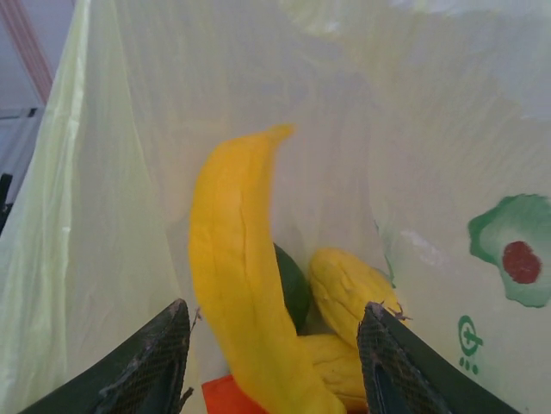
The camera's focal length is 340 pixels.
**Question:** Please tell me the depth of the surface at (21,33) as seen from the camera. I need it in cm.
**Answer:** About 43.5 centimeters

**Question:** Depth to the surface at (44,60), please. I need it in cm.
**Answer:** About 46.1 centimeters

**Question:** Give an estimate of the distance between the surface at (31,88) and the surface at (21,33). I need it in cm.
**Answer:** About 7.5 centimeters

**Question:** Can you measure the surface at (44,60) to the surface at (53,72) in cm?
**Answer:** About 1.8 centimeters

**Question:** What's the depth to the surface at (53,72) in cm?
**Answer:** About 47.4 centimeters

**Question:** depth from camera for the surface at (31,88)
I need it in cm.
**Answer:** About 48.1 centimeters

